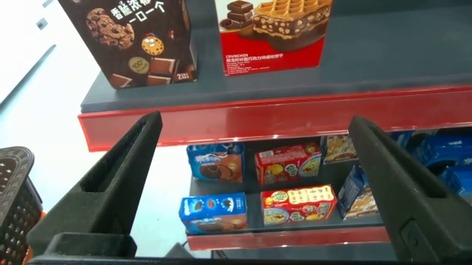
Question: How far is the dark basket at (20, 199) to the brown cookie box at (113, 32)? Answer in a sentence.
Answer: The 3D distance between the dark basket at (20, 199) and the brown cookie box at (113, 32) comes to 21.2 centimetres.

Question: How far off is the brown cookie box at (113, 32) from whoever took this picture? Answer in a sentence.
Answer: Measured from the camera, the brown cookie box at (113, 32) is 19.7 centimetres away.

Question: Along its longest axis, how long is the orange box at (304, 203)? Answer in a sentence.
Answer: Based on the photo, the length of the orange box at (304, 203) is estimated at 14.2 centimetres.

